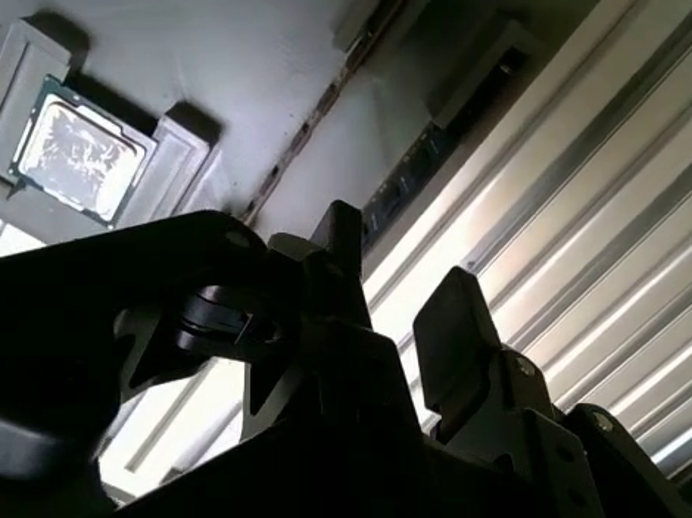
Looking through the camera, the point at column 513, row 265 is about 22.1 cm away.
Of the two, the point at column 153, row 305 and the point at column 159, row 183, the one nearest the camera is the point at column 153, row 305.
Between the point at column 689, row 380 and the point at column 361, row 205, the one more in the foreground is the point at column 361, row 205.
